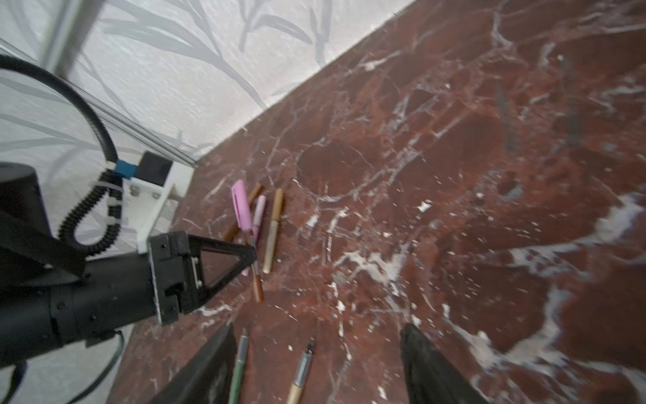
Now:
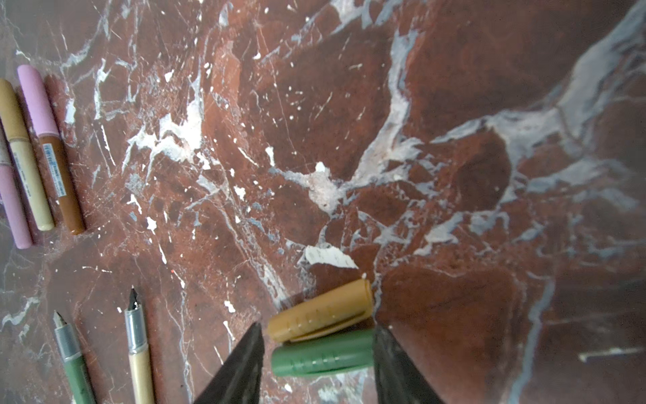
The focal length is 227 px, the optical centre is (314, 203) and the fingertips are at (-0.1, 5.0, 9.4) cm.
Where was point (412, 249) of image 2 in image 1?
out of view
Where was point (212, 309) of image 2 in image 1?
[366, 387]
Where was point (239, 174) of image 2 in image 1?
[419, 309]
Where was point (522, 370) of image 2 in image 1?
out of view
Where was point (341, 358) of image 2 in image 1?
out of view
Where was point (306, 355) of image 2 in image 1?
out of view
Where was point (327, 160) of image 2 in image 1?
[489, 334]
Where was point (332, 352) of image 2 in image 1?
out of view
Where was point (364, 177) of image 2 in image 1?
[517, 358]
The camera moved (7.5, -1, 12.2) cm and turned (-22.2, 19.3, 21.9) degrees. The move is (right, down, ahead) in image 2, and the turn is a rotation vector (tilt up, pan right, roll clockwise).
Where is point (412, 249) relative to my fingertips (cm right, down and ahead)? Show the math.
Same point in image 1: out of view, so can't triangulate
Estimated depth ≈ 10.0 cm
Right of the camera = (x − centre x) × depth / focal length = (412 − 314) × 10.0 / 227 = 4.3 cm
Down from the camera = (y − centre y) × depth / focal length = (249 − 203) × 10.0 / 227 = 2.0 cm
From the fingertips = (right, down, depth) − fingertips = (4.3, 2.0, 10.0) − (-0.1, 5.0, 9.4) = (4.4, -3.0, 0.6) cm
Between the fingers? no
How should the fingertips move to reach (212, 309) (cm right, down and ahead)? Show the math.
Same point in image 1: (366, 387)
Lens distortion: small
Corrected for the turn = (366, 387) rotated by (22.2, -19.3, -21.9) degrees = (323, 256)
Parallax in x = 323 − 212 = 111 px
Pixels from centre = 323 − 314 = 9 px
Depth = (focal length × move right − pixels from centre × move ahead) / parallax = (227 × 7.5 − 9 × 12.2) / 111 = (1702.5 − 109.8) / 111 = 1592.7 / 111 = 14.3 cm
Right of the camera ≈ -6.4 cm
Down from the camera ≈ 6.2 cm
From the fingertips = (right, down, depth) − fingertips = (-6.4, 6.2, 14.3) − (-0.1, 5.0, 9.4) = (-6.3, 1.2, 4.9) cm
Between the fingers? no
